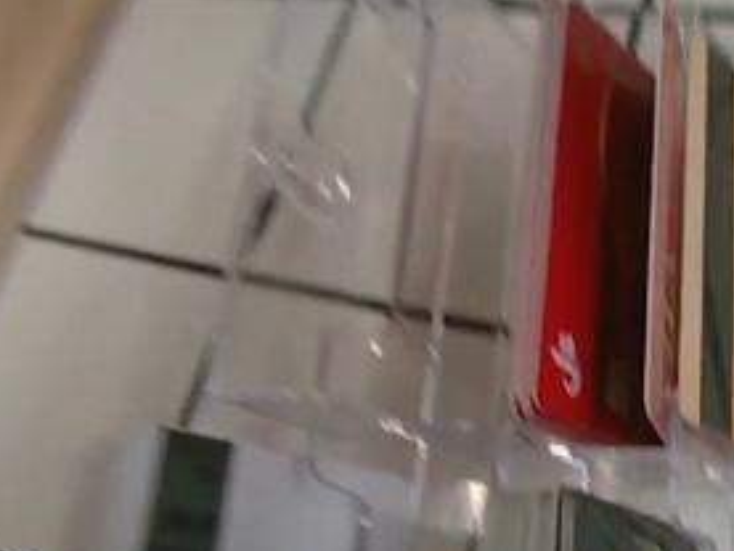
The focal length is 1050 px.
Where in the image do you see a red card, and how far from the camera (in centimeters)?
(586, 226), 19.4 centimeters

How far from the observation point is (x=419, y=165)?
1.001 ft

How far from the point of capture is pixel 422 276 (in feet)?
0.95

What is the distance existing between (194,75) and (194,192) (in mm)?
46

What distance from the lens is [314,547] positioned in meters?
0.17

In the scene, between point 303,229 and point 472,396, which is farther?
point 303,229

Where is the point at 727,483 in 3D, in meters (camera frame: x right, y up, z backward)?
(0.072, -0.042, -0.202)

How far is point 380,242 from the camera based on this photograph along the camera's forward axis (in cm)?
30.1

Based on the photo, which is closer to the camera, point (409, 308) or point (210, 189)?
point (409, 308)

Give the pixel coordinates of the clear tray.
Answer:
(332, 54)

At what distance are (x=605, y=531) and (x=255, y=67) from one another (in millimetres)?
227

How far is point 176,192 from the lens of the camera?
0.35m

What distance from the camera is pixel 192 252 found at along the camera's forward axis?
0.34m

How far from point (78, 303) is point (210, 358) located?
0.06 m

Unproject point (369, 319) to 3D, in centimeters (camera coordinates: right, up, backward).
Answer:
(0.1, -1.2, -29.3)

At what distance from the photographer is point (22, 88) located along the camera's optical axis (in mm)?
404

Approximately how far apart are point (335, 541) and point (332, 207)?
154mm

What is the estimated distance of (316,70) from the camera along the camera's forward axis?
339mm

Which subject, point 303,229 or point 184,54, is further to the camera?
point 184,54
